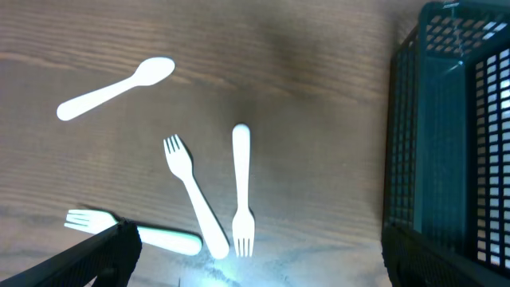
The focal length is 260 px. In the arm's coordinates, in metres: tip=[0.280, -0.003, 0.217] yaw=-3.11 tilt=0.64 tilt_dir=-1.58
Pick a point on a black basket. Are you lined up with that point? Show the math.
Black basket: pixel (447, 184)
Spot straight below the gripper: (249, 204)
Offset right in the picture ≈ 0.249 m
Offset up in the picture ≈ 0.028 m
Picture right, in the arm's axes = (cos(yaw), sin(yaw)) = (cos(-3.11), sin(-3.11)) = (-1.000, -0.032)
Picture up, in the arm's axes = (-sin(yaw), cos(yaw)) = (0.032, -1.000)
Move = offset right × picture right + offset up × picture up = 0.249 × (-1.000, -0.032) + 0.028 × (0.032, -1.000) = (-0.248, -0.036) m
New position = tip + move = (0.280, -0.003) + (-0.248, -0.036) = (0.032, -0.039) m
Distance to move = √((-0.248)² + (-0.036)²) = 0.251 m
Lined up (within 0.02 m)? 0.251 ≥ 0.02, so no
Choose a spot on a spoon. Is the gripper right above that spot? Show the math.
Spoon: pixel (154, 68)
Spot straight below the gripper: (249, 204)
Offset right in the picture ≈ -0.129 m
Offset up in the picture ≈ 0.173 m
Picture right, in the arm's axes = (cos(yaw), sin(yaw)) = (cos(-3.11), sin(-3.11)) = (-1.000, -0.032)
Picture up, in the arm's axes = (-sin(yaw), cos(yaw)) = (0.032, -1.000)
Move = offset right × picture right + offset up × picture up = -0.129 × (-1.000, -0.032) + 0.173 × (0.032, -1.000) = (0.135, -0.169) m
New position = tip + move = (0.280, -0.003) + (0.135, -0.169) = (0.415, -0.172) m
Distance to move = √(0.135² + (-0.169)²) = 0.216 m
Lined up (within 0.02 m)? 0.216 ≥ 0.02, so no
